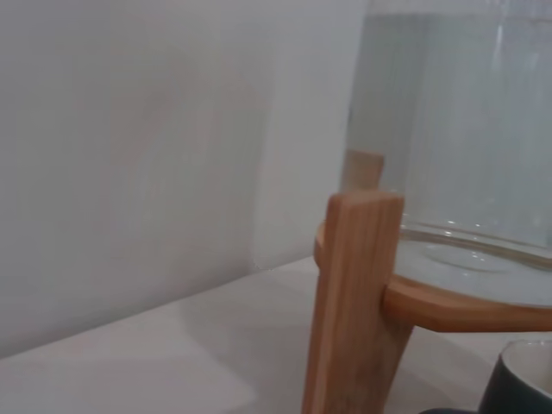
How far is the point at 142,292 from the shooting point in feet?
1.34

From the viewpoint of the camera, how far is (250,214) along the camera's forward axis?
0.46m

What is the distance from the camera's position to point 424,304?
0.716 feet

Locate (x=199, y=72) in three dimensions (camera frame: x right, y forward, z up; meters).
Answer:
(-0.051, 0.379, 0.099)

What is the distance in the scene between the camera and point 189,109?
1.256 feet

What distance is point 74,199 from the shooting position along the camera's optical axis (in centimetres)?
34.4

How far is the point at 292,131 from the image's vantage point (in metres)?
0.47

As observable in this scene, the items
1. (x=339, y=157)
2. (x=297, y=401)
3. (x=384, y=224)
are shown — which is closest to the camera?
(x=384, y=224)

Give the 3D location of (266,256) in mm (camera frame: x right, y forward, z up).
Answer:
(-3, 496, -45)

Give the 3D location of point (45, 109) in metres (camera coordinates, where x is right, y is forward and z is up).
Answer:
(-0.133, 0.313, 0.059)

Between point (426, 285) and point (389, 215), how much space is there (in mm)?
42

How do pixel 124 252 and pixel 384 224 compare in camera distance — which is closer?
pixel 384 224

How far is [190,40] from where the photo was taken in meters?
0.36

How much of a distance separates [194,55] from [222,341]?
201 millimetres

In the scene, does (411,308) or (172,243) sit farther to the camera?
(172,243)

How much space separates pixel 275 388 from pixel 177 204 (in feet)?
0.52

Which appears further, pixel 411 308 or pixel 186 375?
pixel 186 375

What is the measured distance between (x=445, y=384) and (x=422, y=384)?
1.6cm

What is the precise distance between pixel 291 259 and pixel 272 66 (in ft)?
0.63

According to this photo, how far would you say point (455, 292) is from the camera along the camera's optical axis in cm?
22.6

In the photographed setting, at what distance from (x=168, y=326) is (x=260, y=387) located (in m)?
0.10

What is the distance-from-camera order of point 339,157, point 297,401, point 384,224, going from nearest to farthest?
point 384,224 < point 297,401 < point 339,157

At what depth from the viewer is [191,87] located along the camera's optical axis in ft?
1.24
